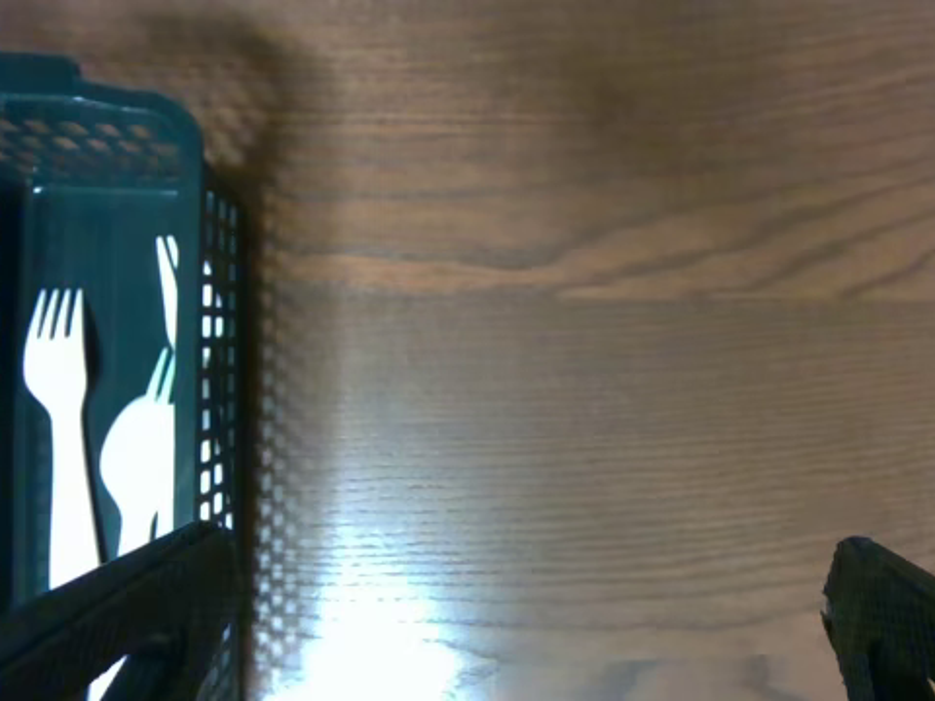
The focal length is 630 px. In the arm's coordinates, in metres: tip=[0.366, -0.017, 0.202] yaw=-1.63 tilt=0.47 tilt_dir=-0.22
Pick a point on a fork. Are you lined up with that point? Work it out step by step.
Fork: at (53, 368)
Going straight down, the gripper lands at: (493, 433)
Offset right in the image ≈ -0.200 m
Offset up in the image ≈ 0.029 m
Image right, in the arm's axes = (cos(yaw), sin(yaw)) = (cos(-1.63), sin(-1.63)) = (-0.059, -0.998)
Image up, in the arm's axes = (-sin(yaw), cos(yaw)) = (0.998, -0.059)
Move = offset right × image right + offset up × image up = -0.200 × (-0.059, -0.998) + 0.029 × (0.998, -0.059) = (0.041, 0.198) m
New position = tip + move = (0.366, -0.017) + (0.041, 0.198) = (0.407, 0.181) m
Distance to move = √(0.041² + 0.198²) = 0.202 m
Lined up (within 0.02 m)? 0.202 ≥ 0.02, so no
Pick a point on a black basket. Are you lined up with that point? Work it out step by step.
Black basket: at (57, 166)
Going straight down, the gripper lands at: (493, 433)
Offset right in the image ≈ -0.188 m
Offset up in the image ≈ 0.116 m
Image right, in the arm's axes = (cos(yaw), sin(yaw)) = (cos(-1.63), sin(-1.63)) = (-0.059, -0.998)
Image up, in the arm's axes = (-sin(yaw), cos(yaw)) = (0.998, -0.059)
Move = offset right × image right + offset up × image up = -0.188 × (-0.059, -0.998) + 0.116 × (0.998, -0.059) = (0.127, 0.181) m
New position = tip + move = (0.366, -0.017) + (0.127, 0.181) = (0.493, 0.164) m
Distance to move = √(0.127² + 0.181²) = 0.221 m
Lined up (within 0.02 m)? 0.221 ≥ 0.02, so no
